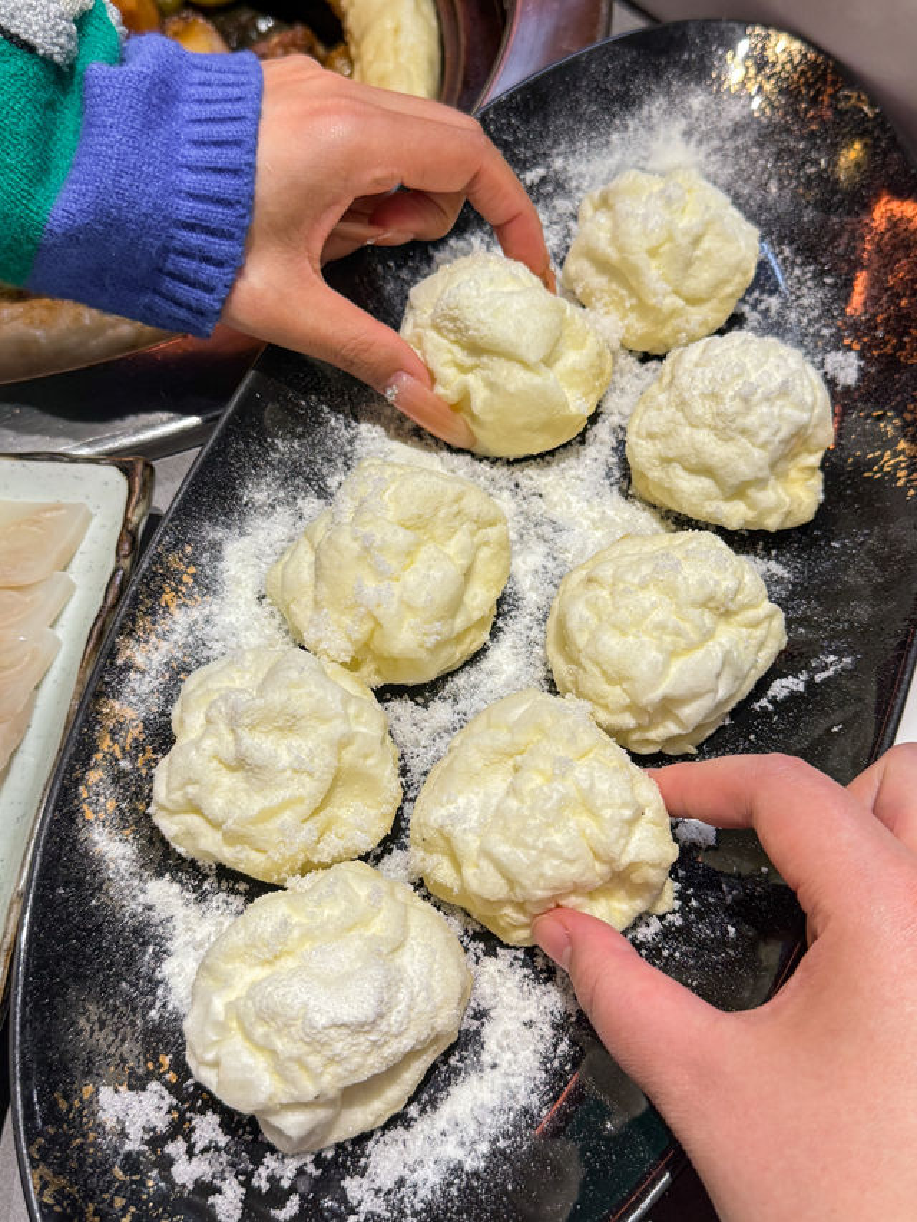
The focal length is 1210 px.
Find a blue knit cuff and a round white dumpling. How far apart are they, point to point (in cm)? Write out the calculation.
Blue knit cuff: at (156, 186), depth ≈ 33.6 cm
Round white dumpling: at (325, 1004), depth ≈ 30.7 cm
Difference in the image plane ≈ 22.4 cm
Depth difference = 33.6 - 30.7 = 2.9 cm
Total distance = √(difference in the image plane² + depth difference²) = √(22.4² + 2.9²) = 22.6 cm
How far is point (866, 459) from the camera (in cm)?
39.9
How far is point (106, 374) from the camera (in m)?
0.429
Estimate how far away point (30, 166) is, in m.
0.326
